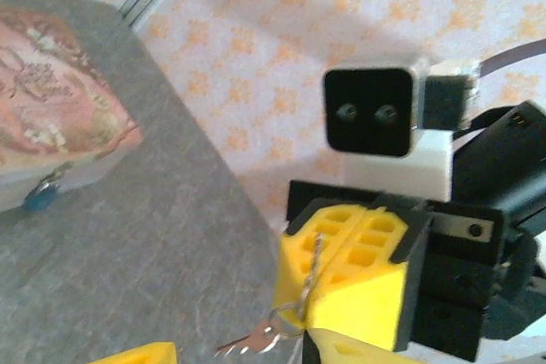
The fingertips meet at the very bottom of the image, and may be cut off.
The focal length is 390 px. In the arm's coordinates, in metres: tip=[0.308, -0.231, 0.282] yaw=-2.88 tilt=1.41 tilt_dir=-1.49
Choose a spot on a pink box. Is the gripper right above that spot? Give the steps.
Pink box: pixel (1, 105)
Where the gripper would land: below the picture
Gap right in the picture ≈ -0.095 m
Gap up in the picture ≈ 0.245 m
Picture right, in the arm's axes = (cos(yaw), sin(yaw)) = (cos(-2.88), sin(-2.88)) = (-0.966, -0.259)
Picture up, in the arm's axes = (-sin(yaw), cos(yaw)) = (0.259, -0.966)
Move = gap right * picture right + gap up * picture up = -0.095 * (-0.966, -0.259) + 0.245 * (0.259, -0.966) = (0.155, -0.212) m
New position = tip + move = (0.308, -0.231) + (0.155, -0.212) = (0.463, -0.443) m
Length of the move = sqrt(0.155^2 + (-0.212)^2) = 0.263 m
Lined up (within 0.02 m)? 0.263 >= 0.02, so no
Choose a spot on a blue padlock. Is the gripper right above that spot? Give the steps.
Blue padlock: pixel (41, 196)
Where the gripper would land: below the picture
Gap right in the picture ≈ -0.027 m
Gap up in the picture ≈ 0.226 m
Picture right, in the arm's axes = (cos(yaw), sin(yaw)) = (cos(-2.88), sin(-2.88)) = (-0.966, -0.259)
Picture up, in the arm's axes = (-sin(yaw), cos(yaw)) = (0.259, -0.966)
Move = gap right * picture right + gap up * picture up = -0.027 * (-0.966, -0.259) + 0.226 * (0.259, -0.966) = (0.085, -0.211) m
New position = tip + move = (0.308, -0.231) + (0.085, -0.211) = (0.393, -0.442) m
Length of the move = sqrt(0.085^2 + (-0.211)^2) = 0.227 m
Lined up (within 0.02 m)? 0.227 >= 0.02, so no
